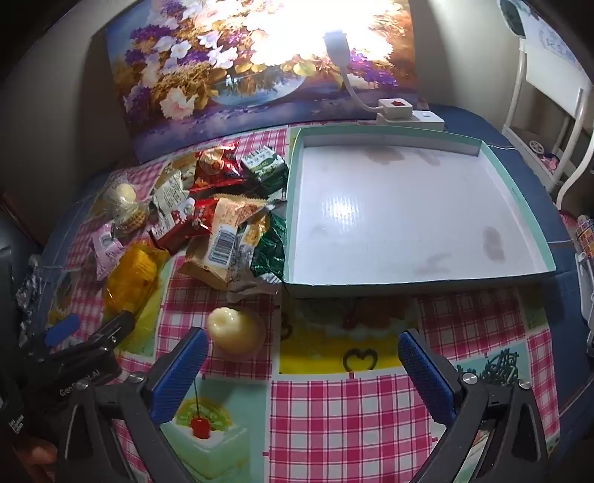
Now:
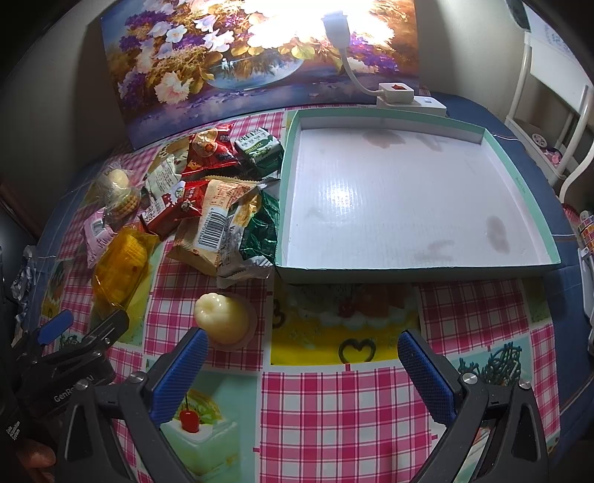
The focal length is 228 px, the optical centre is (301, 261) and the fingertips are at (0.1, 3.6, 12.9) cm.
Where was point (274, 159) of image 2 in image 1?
[279, 178]
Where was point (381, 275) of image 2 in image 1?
[382, 289]
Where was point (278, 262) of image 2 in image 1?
[285, 278]
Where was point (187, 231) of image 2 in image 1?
[197, 248]
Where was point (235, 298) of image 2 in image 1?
[245, 311]
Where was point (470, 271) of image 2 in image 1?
[466, 283]
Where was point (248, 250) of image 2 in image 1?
[258, 268]
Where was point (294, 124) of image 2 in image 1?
[298, 142]
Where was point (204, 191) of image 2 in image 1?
[214, 209]
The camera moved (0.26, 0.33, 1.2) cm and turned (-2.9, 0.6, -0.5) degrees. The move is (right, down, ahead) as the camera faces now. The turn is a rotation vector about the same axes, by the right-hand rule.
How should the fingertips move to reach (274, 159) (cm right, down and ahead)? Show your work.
In image 1: (279, 178)
Lens distortion: small
Without the rotation = (279, 178) rotated by (2.9, -0.6, 0.5) degrees = (277, 164)
Parallax in y = 164 − 159 = 5 px, too small to triangulate
Depth by eye ≈ 24.0 cm
Right of the camera ≈ -3.1 cm
Down from the camera ≈ -11.5 cm
Offset = (right, down, depth) − fingertips = (-3.1, -11.5, 24.0) − (0.1, 3.6, 12.9) = (-3.2, -15.1, 11.1) cm
Between the fingers? no
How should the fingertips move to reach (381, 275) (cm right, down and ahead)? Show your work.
In image 1: (382, 289)
Lens distortion: small
Without the rotation = (382, 289) rotated by (2.9, -0.6, 0.5) degrees = (379, 278)
Parallax in y = 278 − 275 = 3 px, too small to triangulate
Depth by eye ≈ 15.2 cm
Right of the camera ≈ 5.6 cm
Down from the camera ≈ 1.0 cm
Offset = (right, down, depth) − fingertips = (5.6, 1.0, 15.2) − (0.1, 3.6, 12.9) = (5.5, -2.6, 2.3) cm
Between the fingers? no
